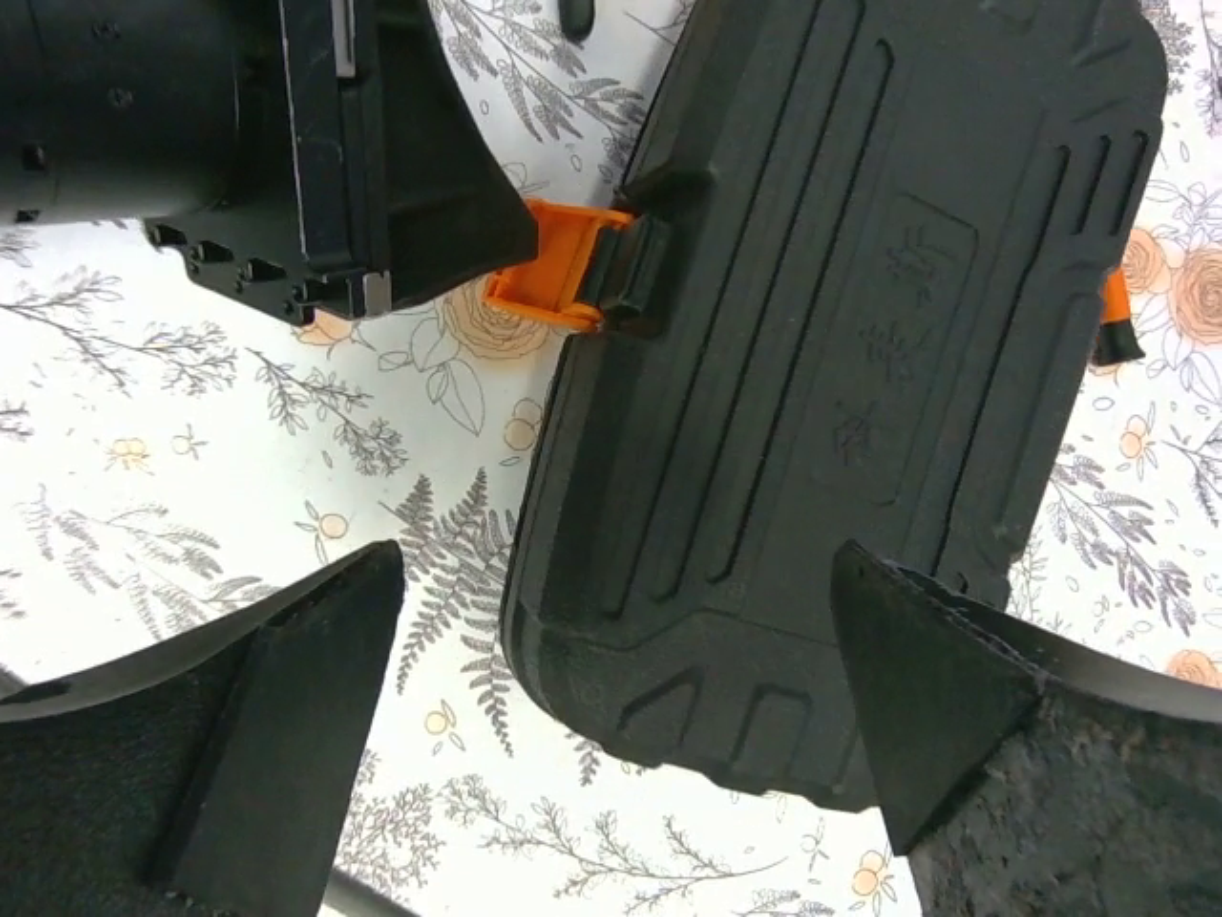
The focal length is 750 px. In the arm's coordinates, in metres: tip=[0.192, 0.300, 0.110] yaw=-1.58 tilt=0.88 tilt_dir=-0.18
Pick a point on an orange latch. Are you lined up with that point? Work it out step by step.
Orange latch: pixel (541, 287)
Going straight down, the gripper lands at: (592, 544)
Offset right in the image ≈ -0.007 m
Offset up in the image ≈ 0.074 m
Image right, in the arm's axes = (cos(yaw), sin(yaw)) = (cos(-1.58), sin(-1.58)) = (-0.009, -1.000)
Image up, in the arm's axes = (-sin(yaw), cos(yaw)) = (1.000, -0.009)
Move = offset right × image right + offset up × image up = -0.007 × (-0.009, -1.000) + 0.074 × (1.000, -0.009) = (0.074, 0.006) m
New position = tip + move = (0.192, 0.300) + (0.074, 0.006) = (0.266, 0.306) m
Length of the move = √(0.074² + 0.006²) = 0.074 m
Lined up (within 0.02 m)? 0.074 ≥ 0.02, so no
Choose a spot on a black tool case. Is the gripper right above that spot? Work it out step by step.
Black tool case: pixel (892, 186)
Going straight down, the gripper lands at: (592, 544)
Offset right in the image ≈ 0.077 m
Offset up in the image ≈ 0.090 m
Image right, in the arm's axes = (cos(yaw), sin(yaw)) = (cos(-1.58), sin(-1.58)) = (-0.009, -1.000)
Image up, in the arm's axes = (-sin(yaw), cos(yaw)) = (1.000, -0.009)
Move = offset right × image right + offset up × image up = 0.077 × (-0.009, -1.000) + 0.090 × (1.000, -0.009) = (0.089, -0.078) m
New position = tip + move = (0.192, 0.300) + (0.089, -0.078) = (0.281, 0.222) m
Length of the move = √(0.089² + (-0.078)²) = 0.118 m
Lined up (within 0.02 m)? 0.118 ≥ 0.02, so no
